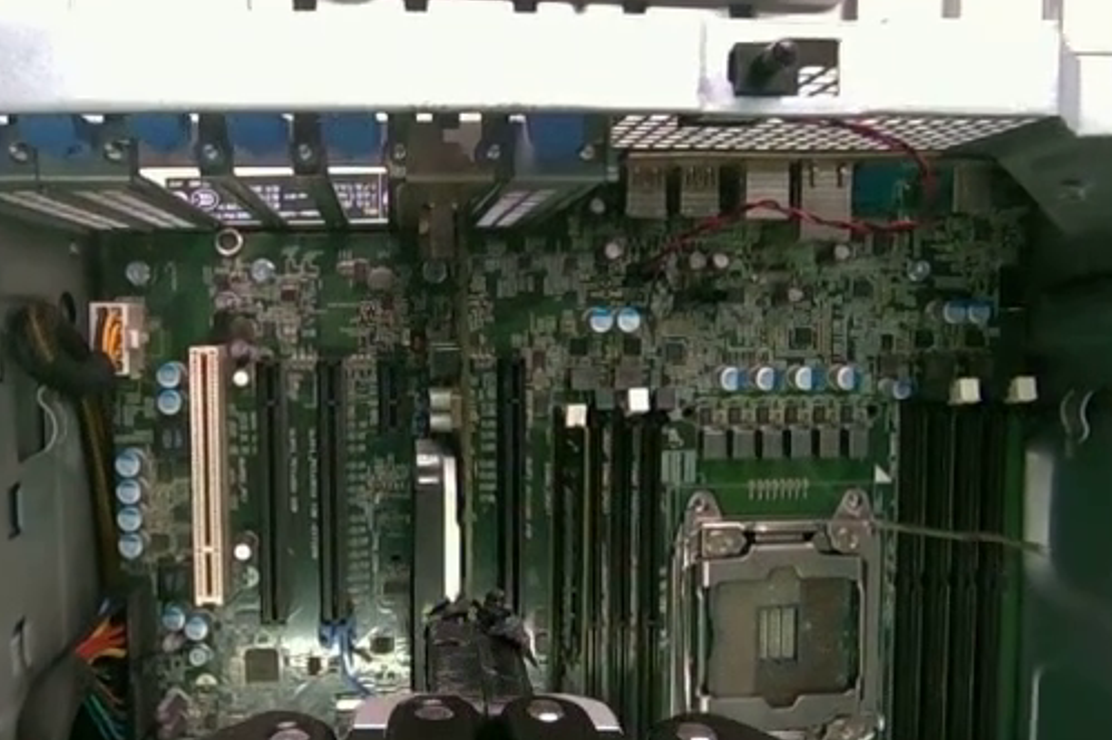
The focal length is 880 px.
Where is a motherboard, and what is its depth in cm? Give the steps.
Location: (613, 420)
Edges: (118, 451), (930, 465)
Span in pixels = √((930 − 118)² + (465 − 451)²) = 812 px
True span ≈ 28.2 cm
Depth = focal length × true span / span in pixels = 880 × 28.2 / 812 = 30.6 cm
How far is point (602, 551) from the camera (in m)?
0.306
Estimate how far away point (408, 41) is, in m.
0.148
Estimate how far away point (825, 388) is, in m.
0.307
